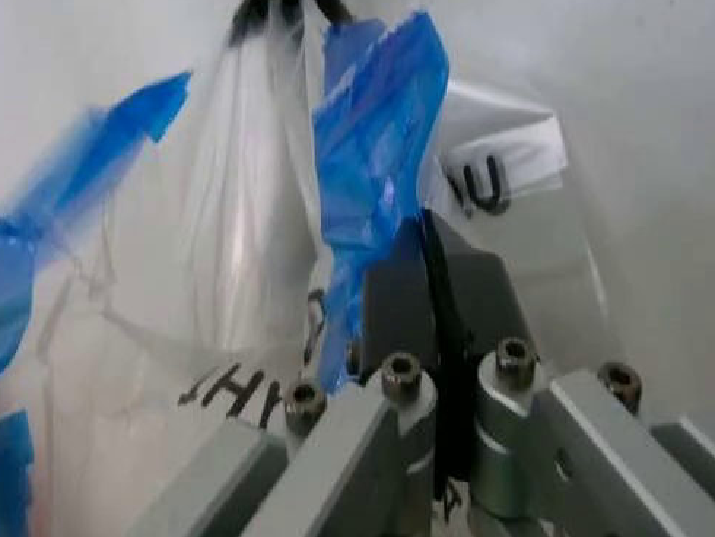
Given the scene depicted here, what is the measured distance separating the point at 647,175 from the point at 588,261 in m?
0.072

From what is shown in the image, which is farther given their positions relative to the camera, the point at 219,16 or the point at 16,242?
the point at 219,16

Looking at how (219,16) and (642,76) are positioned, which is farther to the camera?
(219,16)

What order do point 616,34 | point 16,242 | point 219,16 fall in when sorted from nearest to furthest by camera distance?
point 16,242, point 616,34, point 219,16

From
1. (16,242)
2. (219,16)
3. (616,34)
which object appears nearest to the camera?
(16,242)

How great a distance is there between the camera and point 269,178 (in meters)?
0.403

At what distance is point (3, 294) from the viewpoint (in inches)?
7.95

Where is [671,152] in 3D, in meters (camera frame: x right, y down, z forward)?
(0.231, -0.064, 0.337)

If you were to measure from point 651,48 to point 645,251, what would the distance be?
11.9 centimetres

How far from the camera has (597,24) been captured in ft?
1.063

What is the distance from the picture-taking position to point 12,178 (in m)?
0.603

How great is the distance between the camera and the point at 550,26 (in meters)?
0.334

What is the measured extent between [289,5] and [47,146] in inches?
14.73

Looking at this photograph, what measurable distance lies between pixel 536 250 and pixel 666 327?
5.41 inches

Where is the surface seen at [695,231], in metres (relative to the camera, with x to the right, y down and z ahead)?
(0.257, -0.021, 0.350)

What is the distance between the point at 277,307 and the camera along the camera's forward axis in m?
0.410

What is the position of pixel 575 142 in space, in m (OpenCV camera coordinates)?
(0.169, -0.073, 0.358)

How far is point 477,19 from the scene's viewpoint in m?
0.350

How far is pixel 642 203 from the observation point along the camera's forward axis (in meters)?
0.356

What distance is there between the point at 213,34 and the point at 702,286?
1.458 ft

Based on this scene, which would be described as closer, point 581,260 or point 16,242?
point 16,242

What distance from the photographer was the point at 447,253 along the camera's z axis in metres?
0.122

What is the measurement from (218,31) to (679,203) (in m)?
0.400
